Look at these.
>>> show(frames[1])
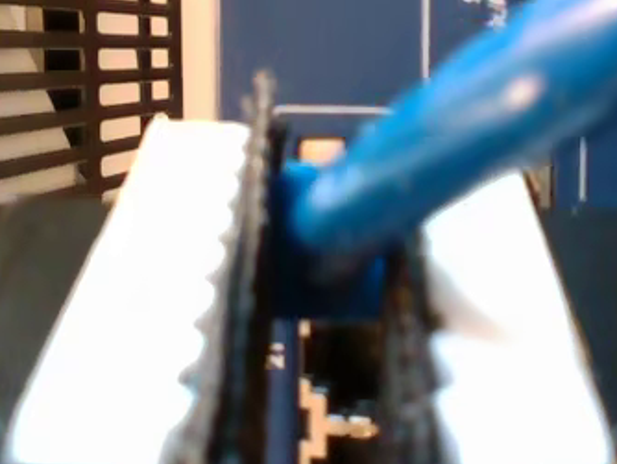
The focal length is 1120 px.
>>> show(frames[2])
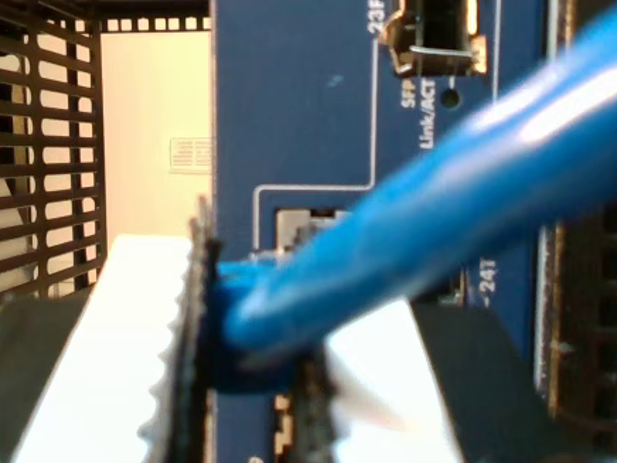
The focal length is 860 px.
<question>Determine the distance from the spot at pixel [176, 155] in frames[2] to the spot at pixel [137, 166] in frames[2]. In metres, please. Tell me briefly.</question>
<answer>Somewhere around 0.078 m.</answer>
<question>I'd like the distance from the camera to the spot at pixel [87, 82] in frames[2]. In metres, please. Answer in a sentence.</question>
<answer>I'd estimate 0.485 m.</answer>
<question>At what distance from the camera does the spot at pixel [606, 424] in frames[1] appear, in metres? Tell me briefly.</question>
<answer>Around 0.067 m.</answer>
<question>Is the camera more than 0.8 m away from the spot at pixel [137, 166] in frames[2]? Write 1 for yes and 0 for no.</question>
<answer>1</answer>
